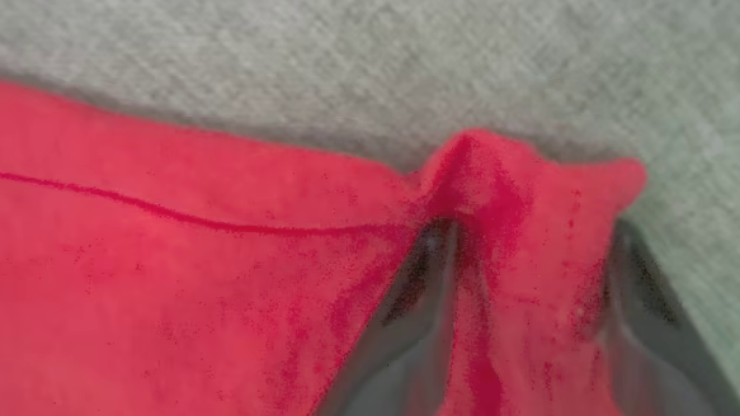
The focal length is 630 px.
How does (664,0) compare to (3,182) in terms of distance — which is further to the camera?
(3,182)

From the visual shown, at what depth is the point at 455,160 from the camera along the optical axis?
0.093 meters

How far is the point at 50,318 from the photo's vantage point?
0.129 metres

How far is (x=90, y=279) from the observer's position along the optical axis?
4.89 inches

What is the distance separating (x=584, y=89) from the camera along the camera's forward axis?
83mm

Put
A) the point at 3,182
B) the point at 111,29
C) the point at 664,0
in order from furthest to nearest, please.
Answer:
1. the point at 3,182
2. the point at 111,29
3. the point at 664,0

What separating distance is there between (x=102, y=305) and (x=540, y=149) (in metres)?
0.085

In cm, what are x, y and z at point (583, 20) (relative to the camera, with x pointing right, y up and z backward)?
(2.8, 2.6, -8.0)

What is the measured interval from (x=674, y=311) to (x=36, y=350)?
116 millimetres

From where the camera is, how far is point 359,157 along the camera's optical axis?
97 millimetres

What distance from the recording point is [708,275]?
0.087m

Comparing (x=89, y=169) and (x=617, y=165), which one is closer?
(x=617, y=165)

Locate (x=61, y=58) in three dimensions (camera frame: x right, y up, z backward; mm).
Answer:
(-44, 22, -103)

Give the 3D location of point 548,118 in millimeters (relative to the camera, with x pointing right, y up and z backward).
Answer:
(25, 13, -85)

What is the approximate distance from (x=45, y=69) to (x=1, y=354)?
6.1 cm

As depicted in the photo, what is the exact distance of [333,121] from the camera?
9.4cm

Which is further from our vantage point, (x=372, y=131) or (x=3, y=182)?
(x=3, y=182)

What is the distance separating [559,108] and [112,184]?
7.6cm

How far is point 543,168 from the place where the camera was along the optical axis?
3.41 inches

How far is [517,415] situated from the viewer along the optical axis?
10.9cm

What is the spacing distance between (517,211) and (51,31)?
0.239 ft

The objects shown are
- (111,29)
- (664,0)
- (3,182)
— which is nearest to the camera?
(664,0)

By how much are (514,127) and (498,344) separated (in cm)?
4.0
